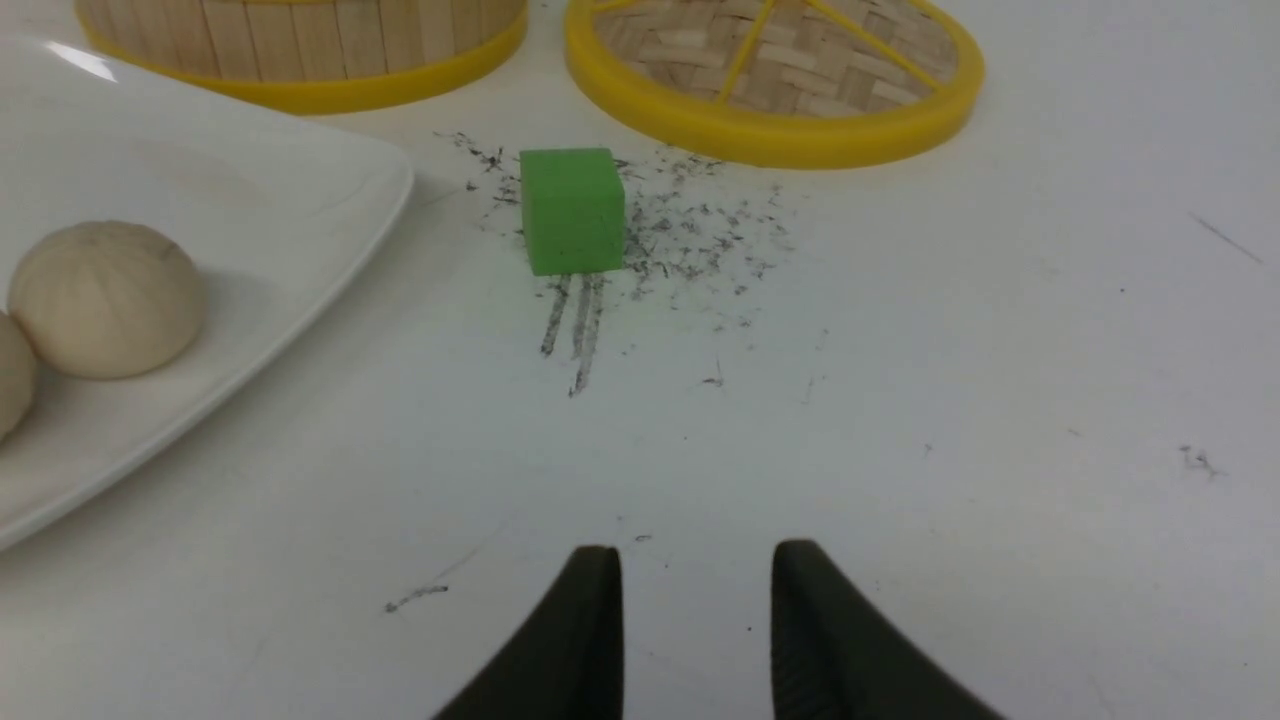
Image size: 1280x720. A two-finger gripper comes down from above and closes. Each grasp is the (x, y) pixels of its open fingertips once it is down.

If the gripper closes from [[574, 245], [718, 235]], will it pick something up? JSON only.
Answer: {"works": false, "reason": "finger_hits_object"}

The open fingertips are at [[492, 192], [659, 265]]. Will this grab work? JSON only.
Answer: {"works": true}

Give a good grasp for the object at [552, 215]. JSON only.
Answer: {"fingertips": [[496, 233], [643, 226]]}

